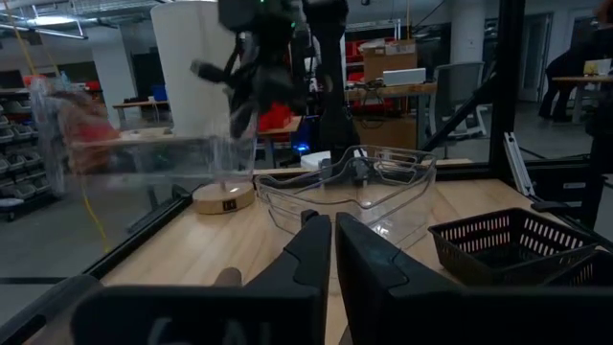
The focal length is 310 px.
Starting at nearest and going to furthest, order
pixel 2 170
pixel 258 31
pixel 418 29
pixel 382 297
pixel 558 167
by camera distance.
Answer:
pixel 382 297, pixel 258 31, pixel 558 167, pixel 2 170, pixel 418 29

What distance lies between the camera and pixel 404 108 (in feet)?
8.347

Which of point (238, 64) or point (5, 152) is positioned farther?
point (5, 152)

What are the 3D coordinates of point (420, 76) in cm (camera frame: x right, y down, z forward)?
(81.8, -73.2, 227.8)

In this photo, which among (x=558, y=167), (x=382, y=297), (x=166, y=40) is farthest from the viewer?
(x=558, y=167)

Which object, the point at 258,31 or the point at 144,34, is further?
the point at 144,34

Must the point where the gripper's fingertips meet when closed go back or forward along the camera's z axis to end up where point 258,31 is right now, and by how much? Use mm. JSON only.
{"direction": "forward", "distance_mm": 310}

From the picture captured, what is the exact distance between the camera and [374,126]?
2.509m

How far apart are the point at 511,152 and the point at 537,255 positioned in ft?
1.048

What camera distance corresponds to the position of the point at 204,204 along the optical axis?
2.119ft

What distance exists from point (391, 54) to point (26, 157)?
3.719 metres

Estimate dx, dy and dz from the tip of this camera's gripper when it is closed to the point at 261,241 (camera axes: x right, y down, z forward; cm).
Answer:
(-9.0, 9.1, 40.3)

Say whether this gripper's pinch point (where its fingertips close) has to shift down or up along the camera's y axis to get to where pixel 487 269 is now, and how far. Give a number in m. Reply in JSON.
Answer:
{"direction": "down", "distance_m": 0.080}

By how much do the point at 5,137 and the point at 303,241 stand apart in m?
4.164

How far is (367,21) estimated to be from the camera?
3931mm

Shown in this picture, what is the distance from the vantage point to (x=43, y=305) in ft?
1.058

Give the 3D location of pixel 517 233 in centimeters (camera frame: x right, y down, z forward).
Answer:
(30.8, 8.5, 45.4)

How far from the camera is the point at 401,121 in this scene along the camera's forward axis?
2470mm

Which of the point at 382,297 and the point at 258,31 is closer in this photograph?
the point at 382,297

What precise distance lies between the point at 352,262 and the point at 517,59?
0.760 meters

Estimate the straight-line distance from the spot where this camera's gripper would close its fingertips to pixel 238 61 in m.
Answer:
0.400

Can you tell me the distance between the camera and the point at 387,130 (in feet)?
8.206

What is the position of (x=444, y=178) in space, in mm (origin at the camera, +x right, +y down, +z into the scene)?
(327, 8, 744)

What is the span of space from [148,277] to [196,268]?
0.066 m

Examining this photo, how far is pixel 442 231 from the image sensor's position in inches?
16.52

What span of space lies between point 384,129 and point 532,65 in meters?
3.398

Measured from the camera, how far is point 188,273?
442 millimetres
